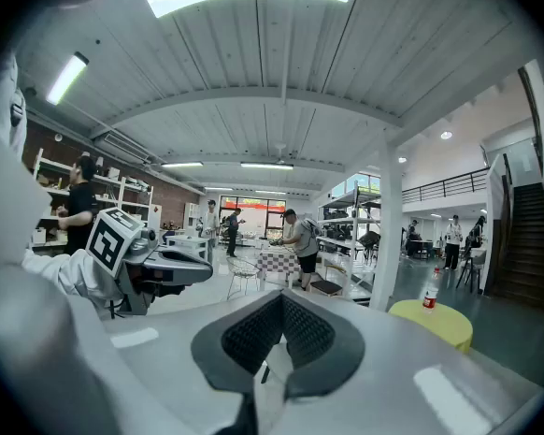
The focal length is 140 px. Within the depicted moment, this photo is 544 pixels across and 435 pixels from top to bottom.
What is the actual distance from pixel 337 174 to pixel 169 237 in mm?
4461

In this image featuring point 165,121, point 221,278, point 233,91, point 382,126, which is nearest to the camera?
point 233,91

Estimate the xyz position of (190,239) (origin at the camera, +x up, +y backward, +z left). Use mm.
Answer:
(-454, -2801, 1755)

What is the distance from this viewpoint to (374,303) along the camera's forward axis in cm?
161.1

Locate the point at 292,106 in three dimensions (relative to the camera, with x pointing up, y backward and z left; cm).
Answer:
(154.3, -164.2, -25.4)

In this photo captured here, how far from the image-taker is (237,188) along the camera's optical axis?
4.91 m

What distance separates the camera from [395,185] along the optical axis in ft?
5.21

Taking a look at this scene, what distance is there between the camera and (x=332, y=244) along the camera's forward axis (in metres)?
3.39

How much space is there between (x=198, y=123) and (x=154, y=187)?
345.8cm

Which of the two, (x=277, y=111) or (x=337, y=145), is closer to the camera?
(x=277, y=111)

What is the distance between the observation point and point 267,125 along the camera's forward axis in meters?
2.15

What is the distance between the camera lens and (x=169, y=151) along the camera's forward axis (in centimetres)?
303.5

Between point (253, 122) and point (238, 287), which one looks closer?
point (253, 122)

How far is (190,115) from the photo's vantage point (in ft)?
6.10

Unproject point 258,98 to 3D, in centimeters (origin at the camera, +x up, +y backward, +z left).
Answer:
(138.7, -136.7, 18.1)

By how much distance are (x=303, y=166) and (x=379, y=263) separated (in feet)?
8.58

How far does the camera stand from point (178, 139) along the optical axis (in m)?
2.57

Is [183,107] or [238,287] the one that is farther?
[238,287]

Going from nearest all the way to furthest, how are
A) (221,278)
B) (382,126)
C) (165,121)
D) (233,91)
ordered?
(233,91)
(382,126)
(165,121)
(221,278)

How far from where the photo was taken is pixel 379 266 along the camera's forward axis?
5.471 ft

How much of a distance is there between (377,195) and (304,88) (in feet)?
6.26

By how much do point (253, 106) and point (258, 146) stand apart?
1150 mm

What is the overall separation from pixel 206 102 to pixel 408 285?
425.6cm
